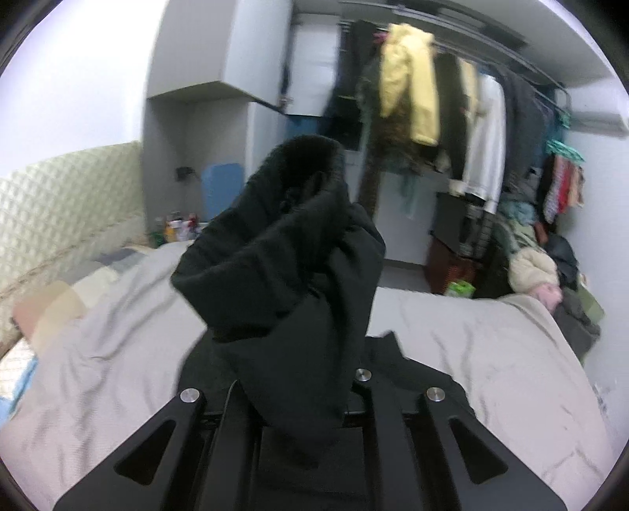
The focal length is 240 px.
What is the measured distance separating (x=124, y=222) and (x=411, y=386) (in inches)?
46.98

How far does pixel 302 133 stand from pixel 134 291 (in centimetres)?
168.8

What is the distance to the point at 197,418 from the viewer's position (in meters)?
0.056

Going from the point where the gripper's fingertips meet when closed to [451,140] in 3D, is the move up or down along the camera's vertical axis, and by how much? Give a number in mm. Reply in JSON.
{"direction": "up", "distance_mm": 571}

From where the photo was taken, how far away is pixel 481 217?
4.372 ft

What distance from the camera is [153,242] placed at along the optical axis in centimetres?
107.6

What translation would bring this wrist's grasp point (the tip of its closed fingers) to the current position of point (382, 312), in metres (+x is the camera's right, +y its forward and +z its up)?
(0.220, 0.561, -0.110)

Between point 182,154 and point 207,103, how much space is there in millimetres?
336

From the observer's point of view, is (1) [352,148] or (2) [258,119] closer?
(2) [258,119]

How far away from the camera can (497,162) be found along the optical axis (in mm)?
831

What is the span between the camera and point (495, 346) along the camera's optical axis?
0.530 m

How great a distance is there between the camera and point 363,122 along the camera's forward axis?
127.4cm

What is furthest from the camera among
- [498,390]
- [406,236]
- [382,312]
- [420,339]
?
[406,236]

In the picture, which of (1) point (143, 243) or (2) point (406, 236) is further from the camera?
(2) point (406, 236)

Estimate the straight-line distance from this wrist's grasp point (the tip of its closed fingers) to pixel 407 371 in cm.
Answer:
38.9

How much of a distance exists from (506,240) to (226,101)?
2021 mm

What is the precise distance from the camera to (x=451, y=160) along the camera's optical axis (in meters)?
0.860

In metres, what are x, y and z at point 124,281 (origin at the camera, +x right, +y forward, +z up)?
(-0.536, 0.555, -0.052)

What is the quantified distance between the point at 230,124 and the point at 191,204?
54.5cm

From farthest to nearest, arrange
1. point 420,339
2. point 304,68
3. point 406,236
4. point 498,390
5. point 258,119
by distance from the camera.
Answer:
point 406,236 > point 304,68 > point 258,119 > point 420,339 > point 498,390

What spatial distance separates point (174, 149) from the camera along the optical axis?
1.109 m

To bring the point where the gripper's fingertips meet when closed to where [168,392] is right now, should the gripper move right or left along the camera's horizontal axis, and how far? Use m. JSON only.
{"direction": "left", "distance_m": 0.285}

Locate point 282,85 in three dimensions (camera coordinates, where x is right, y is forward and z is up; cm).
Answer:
(-19.3, 145.6, 134.5)

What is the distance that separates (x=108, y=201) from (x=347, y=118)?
54.63 inches

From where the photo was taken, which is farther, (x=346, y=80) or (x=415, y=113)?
(x=346, y=80)

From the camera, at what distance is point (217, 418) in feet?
0.199

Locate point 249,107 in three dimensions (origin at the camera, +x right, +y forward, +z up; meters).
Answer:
(-0.308, 1.049, 0.813)
